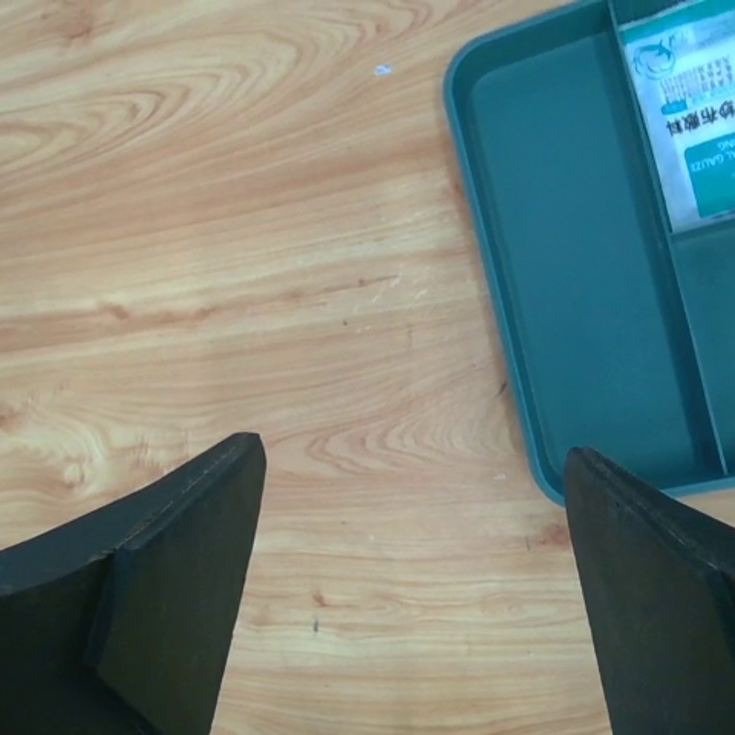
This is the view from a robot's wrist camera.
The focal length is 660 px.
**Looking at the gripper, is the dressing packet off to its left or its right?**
right

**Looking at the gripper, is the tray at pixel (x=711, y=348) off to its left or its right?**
right

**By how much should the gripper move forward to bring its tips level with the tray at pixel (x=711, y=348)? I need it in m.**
about 0.119 metres

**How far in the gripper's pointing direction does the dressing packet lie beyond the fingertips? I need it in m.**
about 0.209 metres

